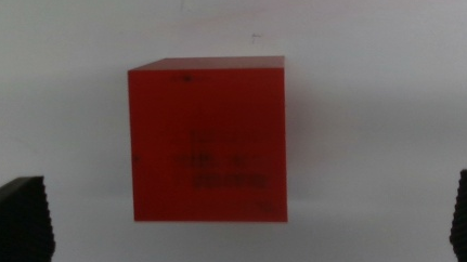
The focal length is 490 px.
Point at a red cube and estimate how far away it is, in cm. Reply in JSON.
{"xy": [206, 100], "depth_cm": 14.1}
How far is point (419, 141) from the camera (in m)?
0.194
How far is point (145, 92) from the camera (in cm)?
14.3
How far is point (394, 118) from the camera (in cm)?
19.3
